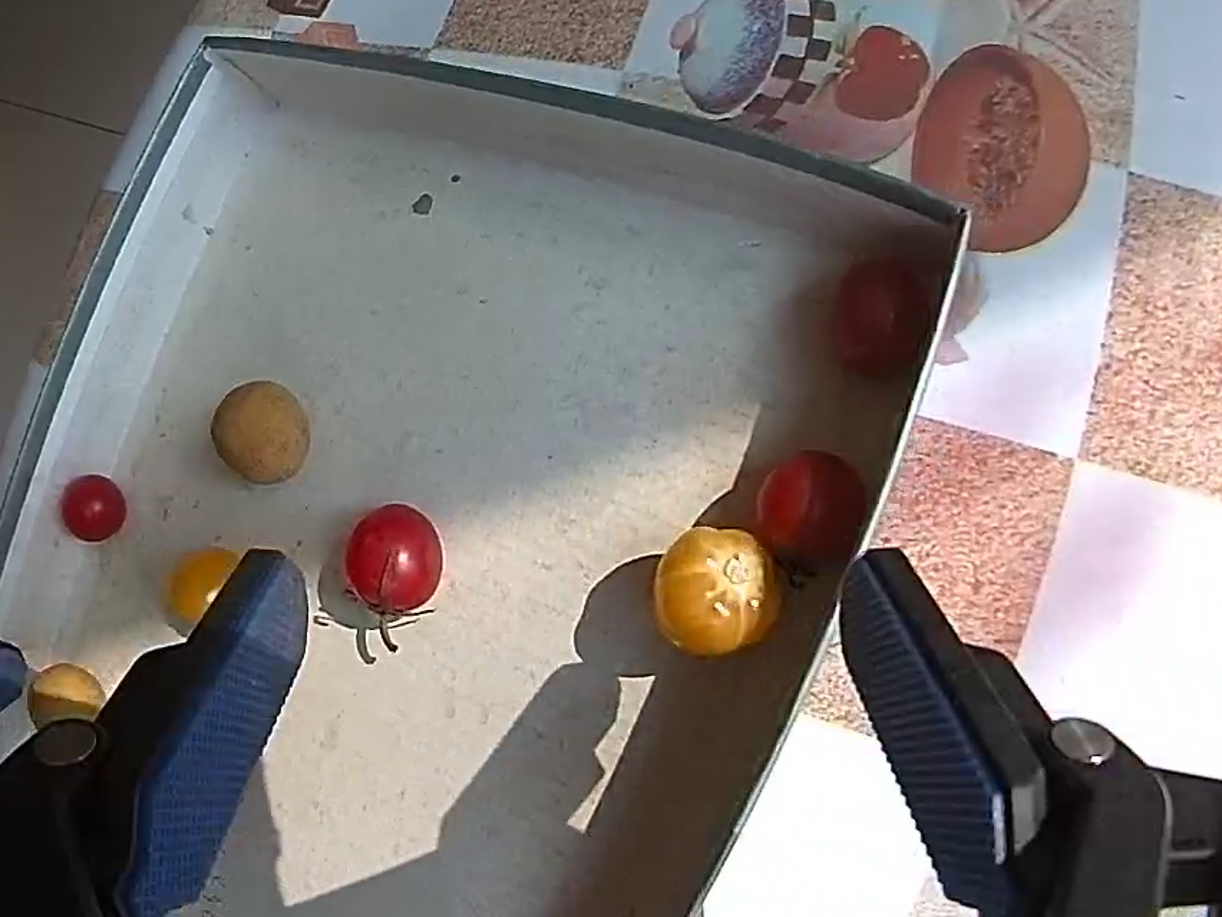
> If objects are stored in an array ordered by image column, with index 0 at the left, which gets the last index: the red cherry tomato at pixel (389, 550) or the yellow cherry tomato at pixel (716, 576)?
The yellow cherry tomato
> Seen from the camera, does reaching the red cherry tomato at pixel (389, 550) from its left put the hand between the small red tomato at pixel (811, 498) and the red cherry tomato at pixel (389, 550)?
No
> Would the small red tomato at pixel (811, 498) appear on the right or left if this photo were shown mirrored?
Left
